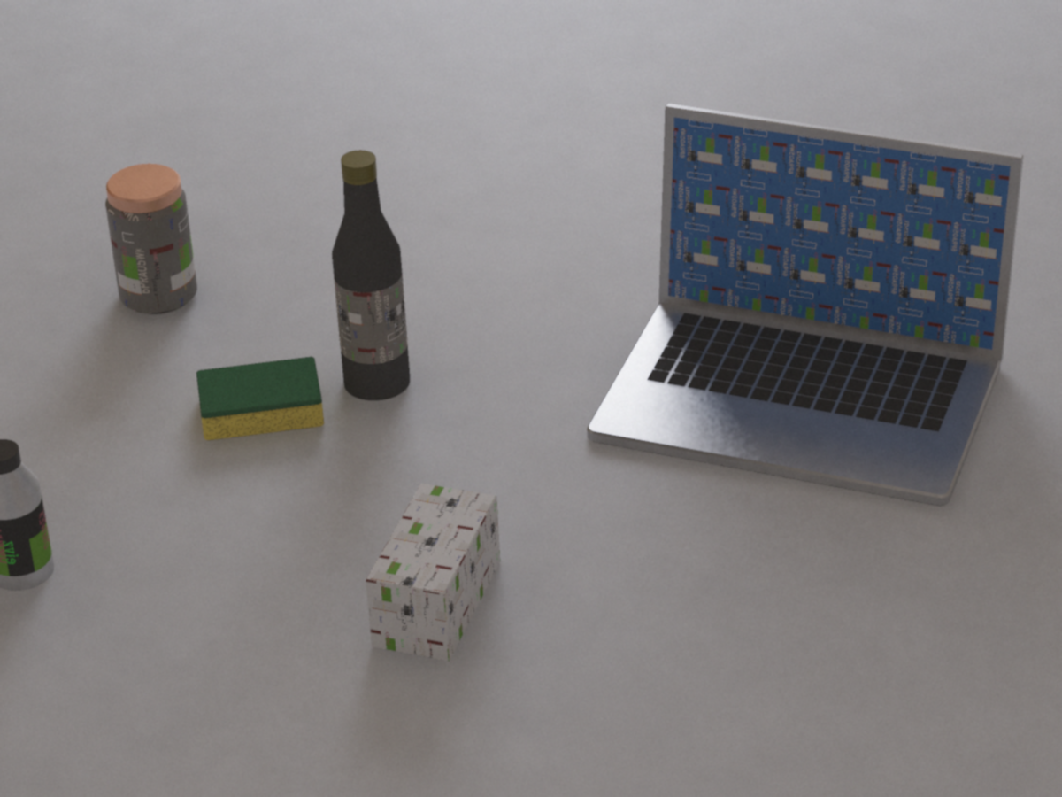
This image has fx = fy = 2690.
Q1. What's the distance from my viewpoint to the sponge at [259, 398]?
A1. Around 2.35 m.

Q2. Need depth of the jar at [150, 238] from the camera.
A2. Around 2.47 m.

Q3. Can you tell how far the bottle at [369, 289] is from the camera?
A3. Around 2.33 m.

